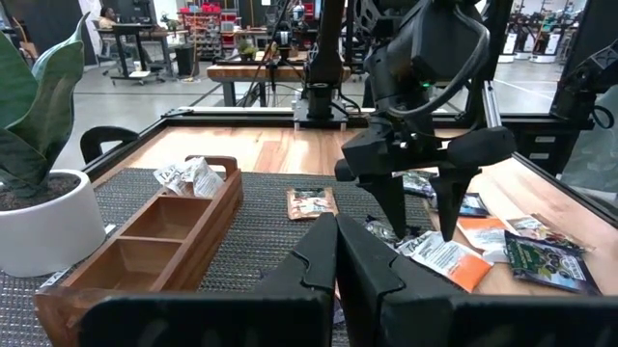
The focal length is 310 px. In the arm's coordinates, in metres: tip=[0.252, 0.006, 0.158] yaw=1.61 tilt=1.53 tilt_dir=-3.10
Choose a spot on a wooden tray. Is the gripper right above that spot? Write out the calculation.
Wooden tray: pixel (157, 253)
Where the gripper would land: below the image
Gap right in the image ≈ -0.164 m
Gap up in the image ≈ 0.160 m
Image right, in the arm's axes = (cos(yaw), sin(yaw)) = (cos(1.61), sin(1.61)) = (-0.039, 0.999)
Image up, in the arm's axes = (-sin(yaw), cos(yaw)) = (-0.999, -0.039)
Move = gap right × image right + gap up × image up = -0.164 × (-0.039, 0.999) + 0.160 × (-0.999, -0.039) = (-0.153, -0.170) m
Goal = tip + move = (0.252, 0.006) + (-0.153, -0.170) = (0.099, -0.164) m
Length of the move = √((-0.153)² + (-0.170)²) = 0.229 m
Lined up (within 0.02 m)? 0.229 ≥ 0.02, so no
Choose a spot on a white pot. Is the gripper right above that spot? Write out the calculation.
White pot: pixel (52, 231)
Where the gripper would land: below the image
Gap right in the image ≈ -0.265 m
Gap up in the image ≈ 0.163 m
Image right, in the arm's axes = (cos(yaw), sin(yaw)) = (cos(1.61), sin(1.61)) = (-0.039, 0.999)
Image up, in the arm's axes = (-sin(yaw), cos(yaw)) = (-0.999, -0.039)
Move = gap right × image right + gap up × image up = -0.265 × (-0.039, 0.999) + 0.163 × (-0.999, -0.039) = (-0.153, -0.271) m
Goal = tip + move = (0.252, 0.006) + (-0.153, -0.271) = (0.099, -0.265) m
Length of the move = √((-0.153)² + (-0.271)²) = 0.311 m
Lined up (within 0.02 m)? 0.311 ≥ 0.02, so no
